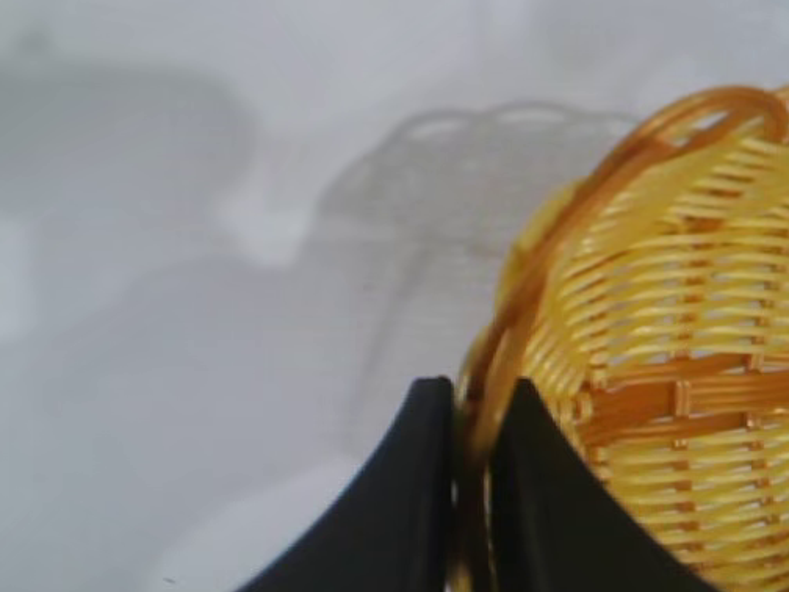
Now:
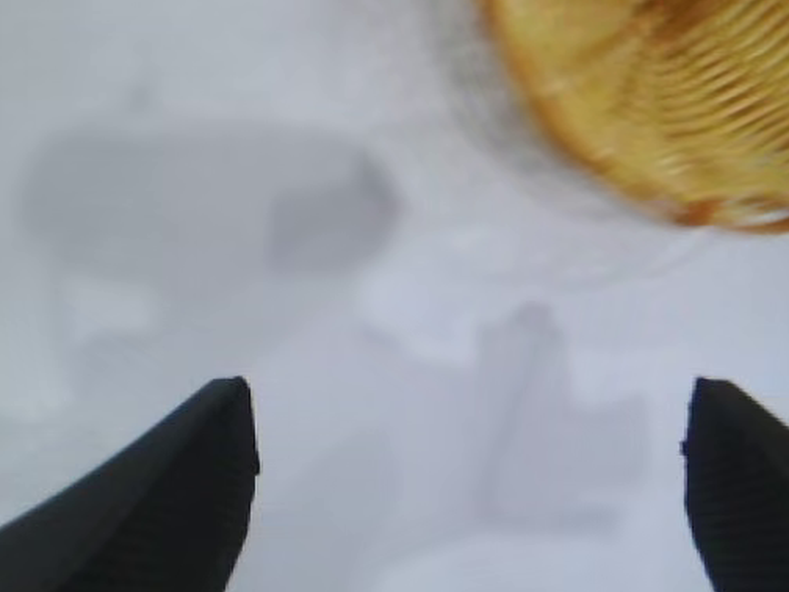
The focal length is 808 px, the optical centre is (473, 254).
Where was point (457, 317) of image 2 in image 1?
out of view
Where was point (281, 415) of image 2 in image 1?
out of view
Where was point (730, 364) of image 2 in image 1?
out of view
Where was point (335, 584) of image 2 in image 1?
out of view
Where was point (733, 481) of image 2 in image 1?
on the gripper
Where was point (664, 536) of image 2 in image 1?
out of view
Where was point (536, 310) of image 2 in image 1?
out of view
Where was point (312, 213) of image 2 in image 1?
out of view
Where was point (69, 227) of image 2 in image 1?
out of view
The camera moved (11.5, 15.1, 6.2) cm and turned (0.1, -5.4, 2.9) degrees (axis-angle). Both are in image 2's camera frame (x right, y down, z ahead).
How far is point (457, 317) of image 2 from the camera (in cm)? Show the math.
Same point in image 1: out of view, so can't triangulate
Depth ≈ 22.0 cm
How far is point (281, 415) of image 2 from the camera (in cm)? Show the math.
Same point in image 1: out of view, so can't triangulate
Depth ≈ 21.5 cm
